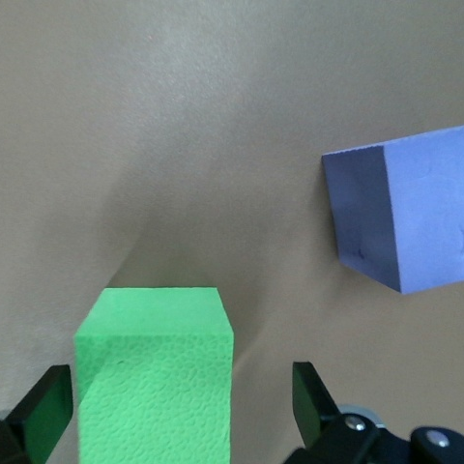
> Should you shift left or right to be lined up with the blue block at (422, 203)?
right
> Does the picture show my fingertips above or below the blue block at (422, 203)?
below
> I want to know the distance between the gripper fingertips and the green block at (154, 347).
3.0 cm
